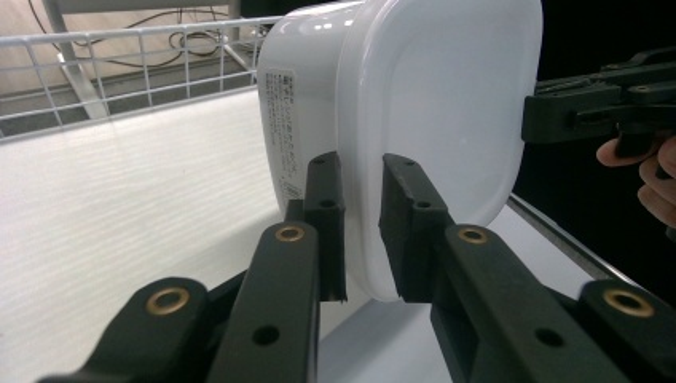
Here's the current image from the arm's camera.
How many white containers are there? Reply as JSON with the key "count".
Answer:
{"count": 1}
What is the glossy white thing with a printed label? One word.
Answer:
Container
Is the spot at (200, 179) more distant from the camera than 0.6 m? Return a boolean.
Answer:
False
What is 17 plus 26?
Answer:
17 plus 26 is 43.
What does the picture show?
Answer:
A dark gripper holds the edge of a white plastic container above a white surface, while another gripper held by a hand touches it from the right.
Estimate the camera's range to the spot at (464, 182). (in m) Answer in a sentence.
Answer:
The depth of the spot at (464, 182) is 0.191 m.
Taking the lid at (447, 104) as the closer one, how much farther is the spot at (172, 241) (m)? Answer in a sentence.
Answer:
Taking the lid at (447, 104) as the reference, the spot at (172, 241) is farther away by 0.210 m.
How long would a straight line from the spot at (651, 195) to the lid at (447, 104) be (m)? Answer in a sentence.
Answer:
The vector from the spot at (651, 195) to the lid at (447, 104) has a length of 0.157 m.
